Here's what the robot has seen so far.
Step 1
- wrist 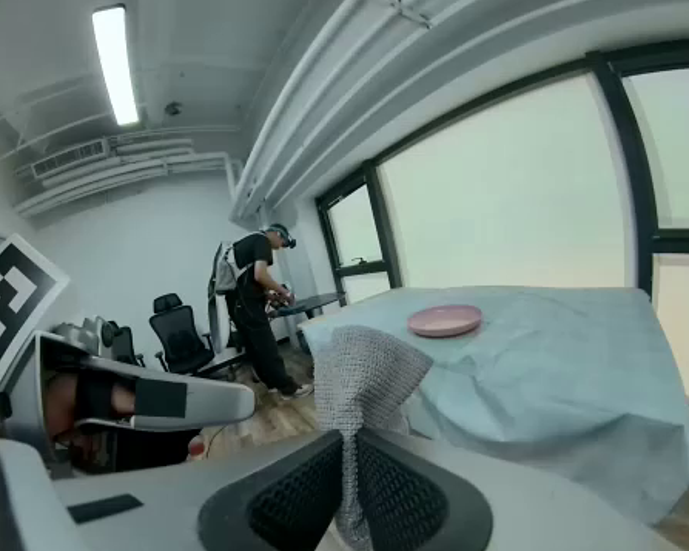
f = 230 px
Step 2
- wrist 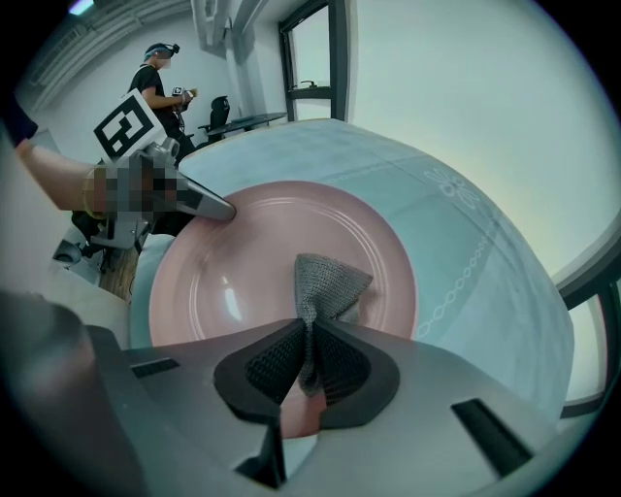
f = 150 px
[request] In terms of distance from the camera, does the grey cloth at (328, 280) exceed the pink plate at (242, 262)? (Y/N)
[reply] N
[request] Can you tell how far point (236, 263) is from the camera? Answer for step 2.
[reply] Roughly 0.16m from the viewpoint.
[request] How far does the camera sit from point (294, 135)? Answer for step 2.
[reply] I'd say 0.44m.
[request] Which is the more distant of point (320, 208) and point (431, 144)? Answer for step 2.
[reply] Point (431, 144) is the farther one.
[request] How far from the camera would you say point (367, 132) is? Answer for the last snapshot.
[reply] Depth: 0.46m.
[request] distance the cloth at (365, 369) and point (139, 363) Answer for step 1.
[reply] Somewhere around 3.33m.
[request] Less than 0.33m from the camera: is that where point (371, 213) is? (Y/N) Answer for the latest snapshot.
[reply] Y
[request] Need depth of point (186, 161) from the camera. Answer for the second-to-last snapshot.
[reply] Roughly 2.51m.
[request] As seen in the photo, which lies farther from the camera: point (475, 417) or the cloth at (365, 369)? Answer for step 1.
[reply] Point (475, 417) is the farther one.
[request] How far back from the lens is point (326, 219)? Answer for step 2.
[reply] Looks like 0.18m.
